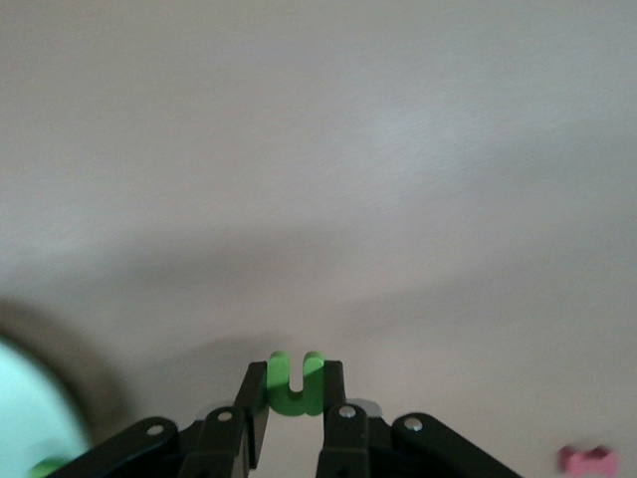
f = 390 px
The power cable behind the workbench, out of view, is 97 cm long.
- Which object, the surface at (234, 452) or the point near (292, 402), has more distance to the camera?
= point near (292, 402)
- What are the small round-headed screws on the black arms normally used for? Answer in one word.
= Fastening
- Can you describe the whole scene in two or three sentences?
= A black two-fingered gripper at the bottom of the view holds a green U-shaped piece above a plain greyish surface. Part of a round, pale turquoise object with something green on it shows at the lower left. A small pink piece with a narrow middle lies at the lower right.
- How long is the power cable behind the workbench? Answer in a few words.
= 97 cm
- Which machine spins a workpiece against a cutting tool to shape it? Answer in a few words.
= A lathe
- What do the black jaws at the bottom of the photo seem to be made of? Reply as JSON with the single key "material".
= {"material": "plastic"}
